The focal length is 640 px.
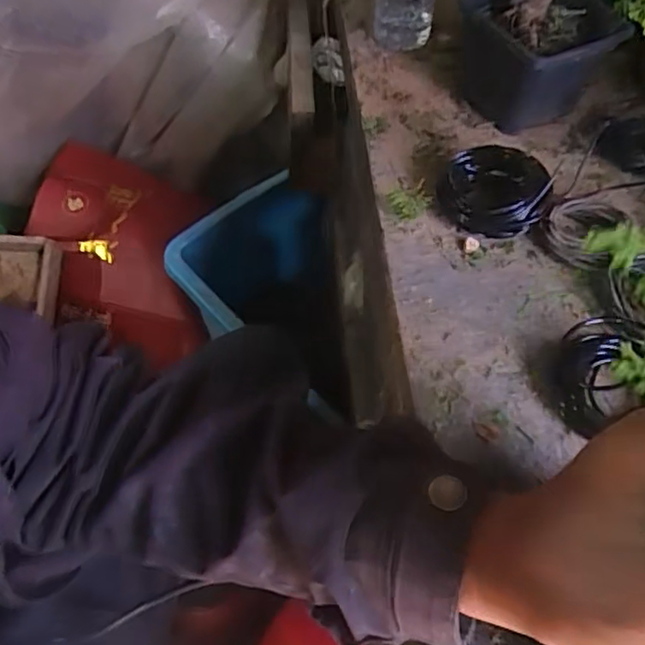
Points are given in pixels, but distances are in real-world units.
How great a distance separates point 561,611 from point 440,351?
0.264 metres

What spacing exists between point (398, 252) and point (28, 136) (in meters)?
0.737

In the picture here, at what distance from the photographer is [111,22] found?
858mm

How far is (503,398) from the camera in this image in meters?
0.432

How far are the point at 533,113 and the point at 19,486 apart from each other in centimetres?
52.8

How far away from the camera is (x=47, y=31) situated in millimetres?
860

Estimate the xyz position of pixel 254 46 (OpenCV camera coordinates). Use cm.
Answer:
(-9.4, -38.2, 88.8)

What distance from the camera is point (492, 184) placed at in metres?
0.534

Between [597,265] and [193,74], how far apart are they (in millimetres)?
685

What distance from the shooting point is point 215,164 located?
1.074 meters

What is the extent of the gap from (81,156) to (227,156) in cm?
23.6

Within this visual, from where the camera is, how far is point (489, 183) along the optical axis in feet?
1.753

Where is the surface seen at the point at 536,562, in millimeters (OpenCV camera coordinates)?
(70, 79, 211)

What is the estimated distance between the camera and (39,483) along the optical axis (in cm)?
29.8

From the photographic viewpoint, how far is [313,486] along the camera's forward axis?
260 millimetres

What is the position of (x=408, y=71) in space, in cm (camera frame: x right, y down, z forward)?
(8.7, -25.3, 64.6)

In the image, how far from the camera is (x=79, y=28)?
2.831ft

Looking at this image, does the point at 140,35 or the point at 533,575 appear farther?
the point at 140,35

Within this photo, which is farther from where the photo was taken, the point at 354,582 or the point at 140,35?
the point at 140,35

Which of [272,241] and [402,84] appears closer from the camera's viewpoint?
[402,84]

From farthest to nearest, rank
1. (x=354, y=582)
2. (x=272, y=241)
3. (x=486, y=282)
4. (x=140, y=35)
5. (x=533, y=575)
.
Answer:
1. (x=272, y=241)
2. (x=140, y=35)
3. (x=486, y=282)
4. (x=354, y=582)
5. (x=533, y=575)

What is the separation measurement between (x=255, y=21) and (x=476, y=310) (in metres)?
0.596

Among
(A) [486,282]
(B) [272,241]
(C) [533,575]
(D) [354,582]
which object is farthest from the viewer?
(B) [272,241]
